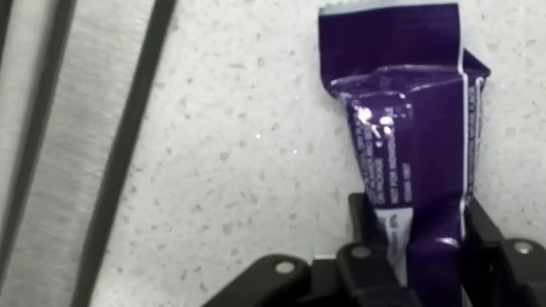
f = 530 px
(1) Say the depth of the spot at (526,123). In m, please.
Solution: 0.158
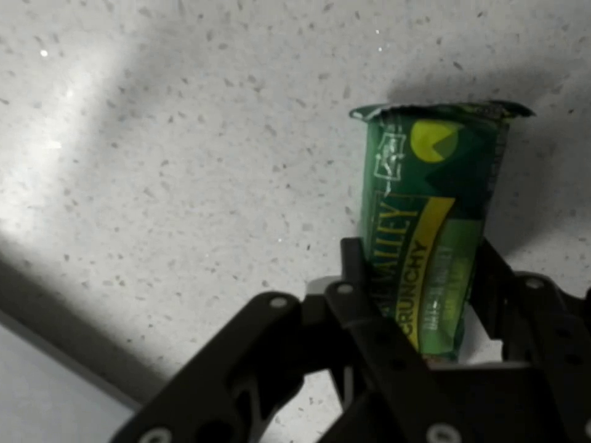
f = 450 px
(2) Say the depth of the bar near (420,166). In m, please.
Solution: 0.129
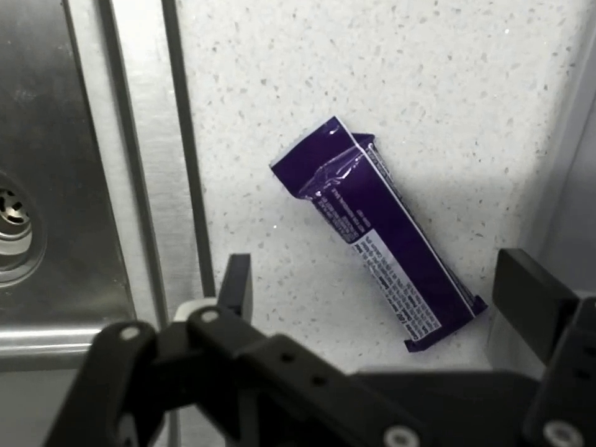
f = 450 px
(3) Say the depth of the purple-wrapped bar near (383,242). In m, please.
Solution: 0.225
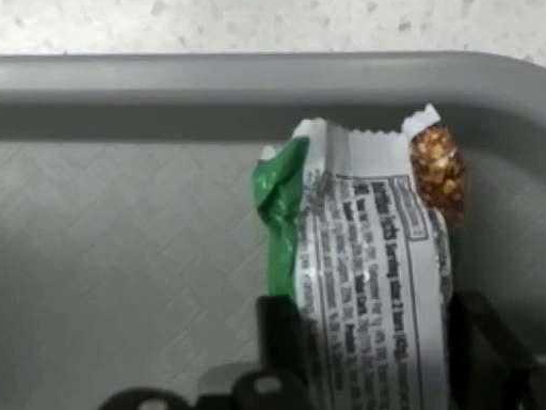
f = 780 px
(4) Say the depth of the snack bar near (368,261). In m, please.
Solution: 0.163
